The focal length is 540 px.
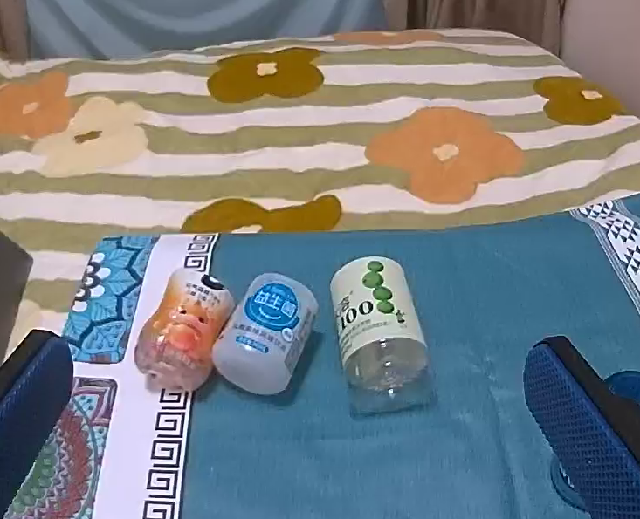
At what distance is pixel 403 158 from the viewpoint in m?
0.94

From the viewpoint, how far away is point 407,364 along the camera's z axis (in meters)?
0.38

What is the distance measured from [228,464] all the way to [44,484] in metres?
0.14

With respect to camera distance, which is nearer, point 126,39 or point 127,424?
point 127,424

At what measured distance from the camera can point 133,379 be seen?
1.358 ft

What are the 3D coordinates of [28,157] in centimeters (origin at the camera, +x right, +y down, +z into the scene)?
(-60.8, -19.8, 99.3)

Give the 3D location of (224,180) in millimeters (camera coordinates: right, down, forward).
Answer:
(-164, -135, 915)

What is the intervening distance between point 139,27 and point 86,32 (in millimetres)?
174

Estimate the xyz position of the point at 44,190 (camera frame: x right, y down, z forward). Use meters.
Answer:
(-0.517, -0.118, 0.915)

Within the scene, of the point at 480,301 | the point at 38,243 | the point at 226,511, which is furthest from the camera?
the point at 38,243

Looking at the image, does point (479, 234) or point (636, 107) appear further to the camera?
point (636, 107)

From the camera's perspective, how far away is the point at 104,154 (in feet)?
3.20

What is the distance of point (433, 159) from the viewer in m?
0.94

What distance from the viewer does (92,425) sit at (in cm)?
38.2

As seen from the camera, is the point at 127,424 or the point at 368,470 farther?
the point at 127,424

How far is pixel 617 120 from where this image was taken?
963mm

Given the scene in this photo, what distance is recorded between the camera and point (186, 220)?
85.2 cm

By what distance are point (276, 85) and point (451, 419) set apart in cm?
90.6

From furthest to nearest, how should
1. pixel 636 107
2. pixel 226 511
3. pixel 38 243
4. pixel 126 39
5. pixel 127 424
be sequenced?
pixel 126 39, pixel 636 107, pixel 38 243, pixel 127 424, pixel 226 511

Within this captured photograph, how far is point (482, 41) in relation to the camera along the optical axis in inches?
51.73

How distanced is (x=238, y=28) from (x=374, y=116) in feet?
2.48

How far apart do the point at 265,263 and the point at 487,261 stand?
211mm

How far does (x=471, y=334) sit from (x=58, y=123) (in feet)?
3.31
